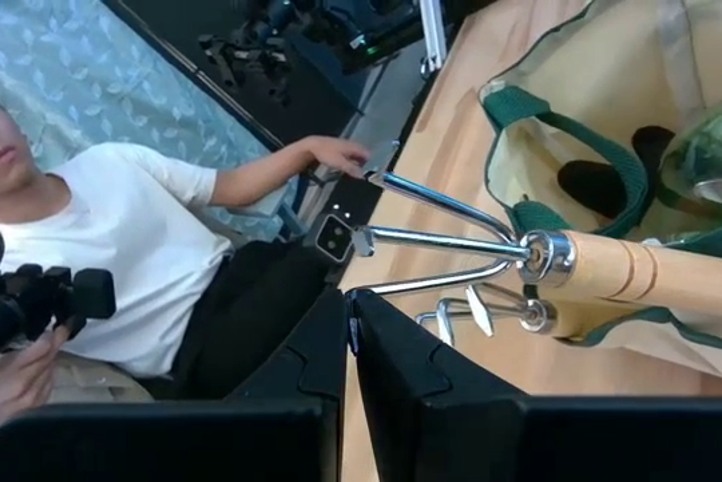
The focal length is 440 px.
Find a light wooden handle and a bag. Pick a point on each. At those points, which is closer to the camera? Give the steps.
Light wooden handle: pixel (629, 272), depth ≈ 12.0 cm
Bag: pixel (631, 68), depth ≈ 24.9 cm
Compare the depths: 12.0 < 24.9
Answer: light wooden handle
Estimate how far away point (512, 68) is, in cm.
24.7
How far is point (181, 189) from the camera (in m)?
0.984
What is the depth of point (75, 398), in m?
0.861
